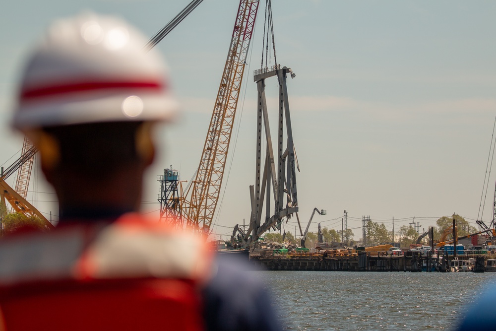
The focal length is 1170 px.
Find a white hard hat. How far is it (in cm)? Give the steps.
Pixel: (93, 76)
Edge pixels: (22, 81), (166, 72)
Apparent span = sqrt((166 - 22)**2 + (81 - 72)**2) = 144 px
True span ~ 21.4 cm
Distance = focal length * true span / apparent span = 1170 * 21.4 / 144 = 173.9 cm
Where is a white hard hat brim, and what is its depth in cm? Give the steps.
Pixel: (95, 111)
Edge pixels: (14, 118), (177, 105)
Apparent span = sqrt((177 - 14)**2 + (118 - 105)**2) = 164 px
True span ~ 24.2 cm
Distance = focal length * true span / apparent span = 1170 * 24.2 / 164 = 172.6 cm
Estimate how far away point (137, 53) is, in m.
1.763
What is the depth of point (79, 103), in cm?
169.9
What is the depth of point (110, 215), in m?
1.748
